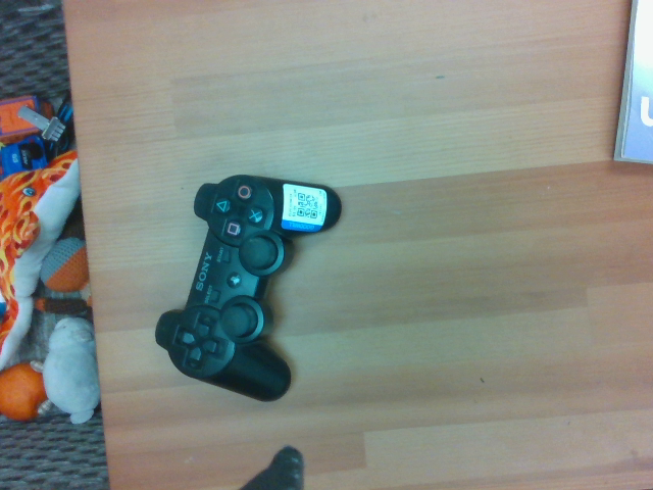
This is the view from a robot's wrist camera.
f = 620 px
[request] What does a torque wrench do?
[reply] It tightens a bolt or nut to a set amount of torque.
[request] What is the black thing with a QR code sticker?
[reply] It is a Sony game controller.
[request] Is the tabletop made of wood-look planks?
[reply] Yes, it has a wood-plank look.
[request] For this image, determine the depth of the spot at pixel [528, 272]. [cm]
[reply] 44.6 cm
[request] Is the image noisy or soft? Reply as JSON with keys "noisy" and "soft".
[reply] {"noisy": true, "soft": true}
